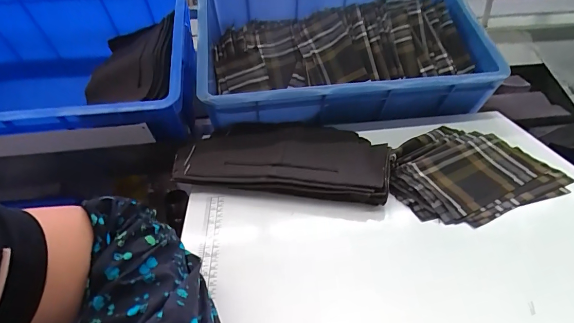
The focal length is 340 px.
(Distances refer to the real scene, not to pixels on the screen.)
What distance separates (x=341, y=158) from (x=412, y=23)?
13.33 inches

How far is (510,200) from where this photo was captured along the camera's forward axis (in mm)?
427

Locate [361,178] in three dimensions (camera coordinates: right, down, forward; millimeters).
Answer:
(94, 21, 438)

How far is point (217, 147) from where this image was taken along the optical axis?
522mm

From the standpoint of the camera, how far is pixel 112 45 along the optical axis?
74.3cm

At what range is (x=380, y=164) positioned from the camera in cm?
46.2

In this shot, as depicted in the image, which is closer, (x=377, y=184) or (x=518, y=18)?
(x=377, y=184)

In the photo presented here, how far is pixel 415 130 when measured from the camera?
1.926ft

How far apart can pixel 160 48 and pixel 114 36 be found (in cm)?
25.1

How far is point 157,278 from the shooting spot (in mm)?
268

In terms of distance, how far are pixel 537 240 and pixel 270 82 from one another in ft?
1.555

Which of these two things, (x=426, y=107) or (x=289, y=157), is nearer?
(x=289, y=157)

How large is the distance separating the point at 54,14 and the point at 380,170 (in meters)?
0.703

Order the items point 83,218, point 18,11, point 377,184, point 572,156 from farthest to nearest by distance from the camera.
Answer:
point 572,156, point 18,11, point 377,184, point 83,218

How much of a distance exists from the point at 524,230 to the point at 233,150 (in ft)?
1.270

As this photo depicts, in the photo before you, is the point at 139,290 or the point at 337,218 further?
the point at 337,218

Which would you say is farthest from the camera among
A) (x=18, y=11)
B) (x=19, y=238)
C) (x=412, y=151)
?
(x=18, y=11)

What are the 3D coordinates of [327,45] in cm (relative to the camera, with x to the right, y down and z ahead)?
(7.8, -22.4, 66.7)

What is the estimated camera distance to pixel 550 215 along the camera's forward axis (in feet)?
1.370

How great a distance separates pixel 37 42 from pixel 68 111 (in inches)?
13.91

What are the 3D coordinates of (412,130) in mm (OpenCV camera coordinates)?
(213, -53, 585)

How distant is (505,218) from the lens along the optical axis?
40.6 cm

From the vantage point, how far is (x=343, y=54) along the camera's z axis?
63.4 cm
